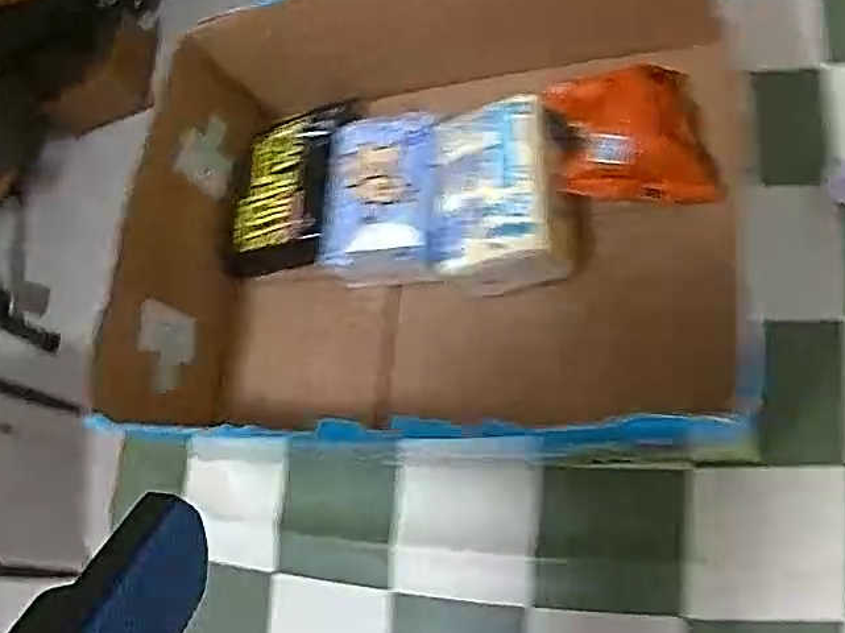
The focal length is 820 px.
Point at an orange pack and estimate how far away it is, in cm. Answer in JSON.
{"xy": [633, 140], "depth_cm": 40.7}
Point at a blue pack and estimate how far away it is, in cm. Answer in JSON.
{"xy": [378, 186], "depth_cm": 45.9}
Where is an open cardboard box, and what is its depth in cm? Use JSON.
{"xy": [719, 219], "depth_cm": 42.0}
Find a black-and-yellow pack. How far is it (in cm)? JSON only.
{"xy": [284, 193], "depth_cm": 48.8}
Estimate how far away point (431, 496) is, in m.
0.424
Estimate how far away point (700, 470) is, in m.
0.386
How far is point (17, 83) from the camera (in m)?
1.621
